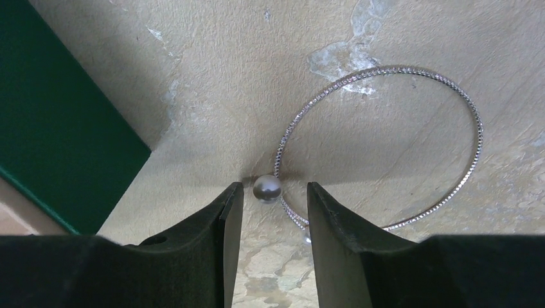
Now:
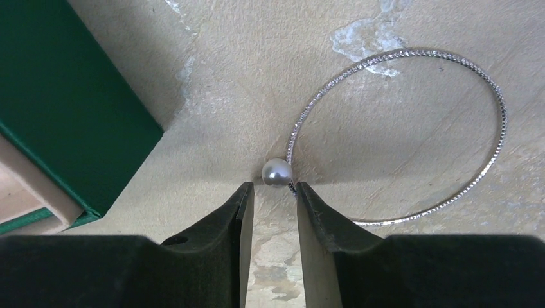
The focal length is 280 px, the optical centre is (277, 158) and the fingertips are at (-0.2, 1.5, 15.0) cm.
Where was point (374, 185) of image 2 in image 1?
[357, 196]
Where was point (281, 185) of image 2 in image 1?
[268, 199]
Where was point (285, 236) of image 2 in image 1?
[274, 247]
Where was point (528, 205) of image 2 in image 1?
[505, 210]
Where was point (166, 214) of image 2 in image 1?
[156, 230]
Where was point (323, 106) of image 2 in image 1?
[304, 123]
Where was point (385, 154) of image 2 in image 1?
[366, 167]
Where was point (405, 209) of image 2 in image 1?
[389, 218]
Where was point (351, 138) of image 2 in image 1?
[333, 152]
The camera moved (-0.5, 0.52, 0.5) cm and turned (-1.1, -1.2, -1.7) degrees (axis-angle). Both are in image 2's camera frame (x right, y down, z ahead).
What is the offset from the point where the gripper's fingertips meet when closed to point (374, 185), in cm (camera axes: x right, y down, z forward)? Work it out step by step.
Match in image 1: (357, 196)
Lens distortion: small
Corrected for the turn = (357, 196) rotated by (1.1, 1.2, 1.7) degrees = (362, 193)
Parallax in x = 362 - 374 = -12 px
Pixels from centre = 362 - 277 = 85 px
Depth = (focal length × move right - pixels from centre × move ahead) / parallax = (280 × (-0.5) - 85 × 0.5) / (-12) = (-140 - 42.5) / (-12) = -182.5 / (-12) = 15.2 cm
Right of the camera = (x - centre x) × depth / focal length = (374 - 277) × 15.2 / 280 = 5.3 cm
Down from the camera = (y - centre y) × depth / focal length = (185 - 158) × 15.2 / 280 = 1.5 cm
Offset = (right, down, depth) - fingertips = (5.3, 1.5, 15.2) - (-0.2, 1.5, 15.0) = (5.5, 0.0, 0.2) cm
Would closing now pinch that exact spot? no
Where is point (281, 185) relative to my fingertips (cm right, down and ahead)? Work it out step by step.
Match in image 1: (268, 199)
Lens distortion: small
Corrected for the turn = (268, 199) rotated by (1.1, 1.2, 1.7) degrees = (273, 193)
Parallax in x = 273 - 281 = -8 px, too small to triangulate
Depth by eye ≈ 15.0 cm
Right of the camera = (x - centre x) × depth / focal length = (281 - 277) × 15.0 / 280 = 0.2 cm
Down from the camera = (y - centre y) × depth / focal length = (185 - 158) × 15.0 / 280 = 1.4 cm
Offset = (right, down, depth) - fingertips = (0.2, 1.4, 15.0) - (-0.2, 1.5, 15.0) = (0.4, -0.1, 0.0) cm
Would closing now pinch that exact spot? yes
